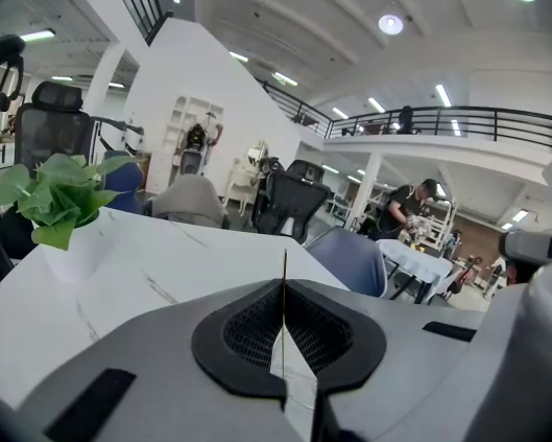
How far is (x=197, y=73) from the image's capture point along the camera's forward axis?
2.06 meters

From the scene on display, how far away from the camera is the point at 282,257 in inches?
18.77

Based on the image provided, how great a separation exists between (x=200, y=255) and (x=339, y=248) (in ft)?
2.14

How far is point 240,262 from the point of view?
0.38 m

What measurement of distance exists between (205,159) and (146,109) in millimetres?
1610

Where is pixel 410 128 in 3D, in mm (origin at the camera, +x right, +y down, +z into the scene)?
(3267, -2157, 2697)

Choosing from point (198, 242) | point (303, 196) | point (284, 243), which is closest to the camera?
point (198, 242)

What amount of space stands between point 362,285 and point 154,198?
4.022ft

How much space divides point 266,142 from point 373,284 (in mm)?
3275

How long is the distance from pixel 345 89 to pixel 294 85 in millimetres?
2439

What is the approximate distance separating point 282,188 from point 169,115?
2.71 m

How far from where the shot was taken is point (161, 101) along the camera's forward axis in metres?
2.01

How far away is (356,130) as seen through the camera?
168.45 inches

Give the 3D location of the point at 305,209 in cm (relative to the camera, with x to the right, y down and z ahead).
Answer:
(26.3, -10.1, 140.3)

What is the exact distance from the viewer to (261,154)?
321.9cm

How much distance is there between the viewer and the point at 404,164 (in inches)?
132.82

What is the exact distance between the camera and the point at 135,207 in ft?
3.48

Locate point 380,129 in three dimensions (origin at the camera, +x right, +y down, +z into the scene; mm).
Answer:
(2967, -2535, 3511)

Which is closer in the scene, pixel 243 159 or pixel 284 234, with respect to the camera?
pixel 284 234

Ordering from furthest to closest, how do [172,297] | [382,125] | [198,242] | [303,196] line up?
[382,125] → [303,196] → [198,242] → [172,297]

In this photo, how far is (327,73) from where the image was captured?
450.2cm

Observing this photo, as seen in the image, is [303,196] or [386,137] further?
[386,137]

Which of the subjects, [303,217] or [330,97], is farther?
[330,97]
